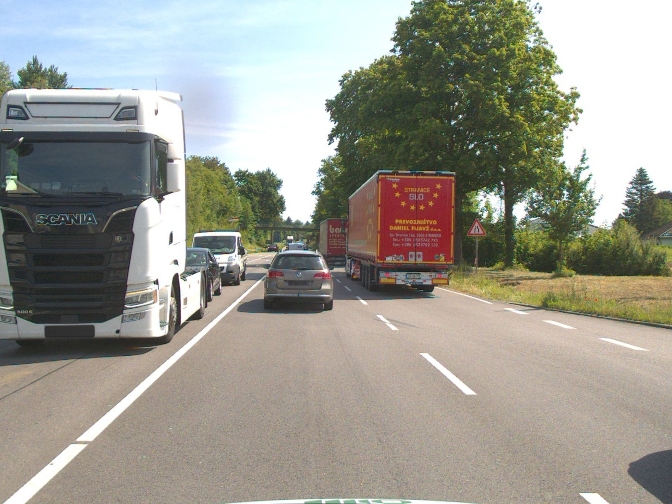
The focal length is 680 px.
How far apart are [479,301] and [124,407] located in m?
15.8

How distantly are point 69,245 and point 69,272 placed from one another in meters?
0.35

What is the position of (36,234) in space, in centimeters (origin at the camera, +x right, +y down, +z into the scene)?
(-416, -22, 934)

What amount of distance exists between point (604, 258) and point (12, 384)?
43674 millimetres

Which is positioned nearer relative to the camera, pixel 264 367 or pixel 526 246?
pixel 264 367

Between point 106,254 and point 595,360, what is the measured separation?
7122 mm

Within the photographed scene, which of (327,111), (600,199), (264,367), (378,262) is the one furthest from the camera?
(327,111)

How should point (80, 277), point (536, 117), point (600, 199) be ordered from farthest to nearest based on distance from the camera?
point (536, 117)
point (600, 199)
point (80, 277)

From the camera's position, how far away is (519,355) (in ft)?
34.0

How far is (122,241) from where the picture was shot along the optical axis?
949cm

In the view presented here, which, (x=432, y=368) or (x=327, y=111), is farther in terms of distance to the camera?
(x=327, y=111)

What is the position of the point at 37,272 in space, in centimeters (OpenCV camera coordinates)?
(-415, 27, 933)

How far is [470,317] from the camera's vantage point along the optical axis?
1613 centimetres

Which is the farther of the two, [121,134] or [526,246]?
[526,246]

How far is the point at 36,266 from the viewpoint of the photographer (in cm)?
933

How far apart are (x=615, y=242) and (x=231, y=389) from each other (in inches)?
1684

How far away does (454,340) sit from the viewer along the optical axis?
12087 millimetres

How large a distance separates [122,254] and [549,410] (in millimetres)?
5955

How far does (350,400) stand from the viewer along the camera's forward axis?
700 centimetres

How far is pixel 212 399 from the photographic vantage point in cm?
689

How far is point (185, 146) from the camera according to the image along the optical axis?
12.0 meters

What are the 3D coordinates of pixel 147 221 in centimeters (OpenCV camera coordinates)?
(-267, -41, 955)

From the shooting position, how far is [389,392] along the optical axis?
7.45 m
